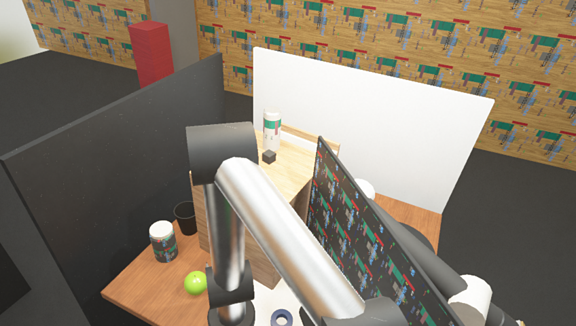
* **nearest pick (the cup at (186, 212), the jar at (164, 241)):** the jar
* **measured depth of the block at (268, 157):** 0.969 meters
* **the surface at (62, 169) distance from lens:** 0.884 meters
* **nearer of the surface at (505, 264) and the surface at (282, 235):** the surface at (282, 235)
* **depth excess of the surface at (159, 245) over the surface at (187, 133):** 0.488 meters
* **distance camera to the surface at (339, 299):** 0.456 meters
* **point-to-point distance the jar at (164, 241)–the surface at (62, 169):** 0.333 meters
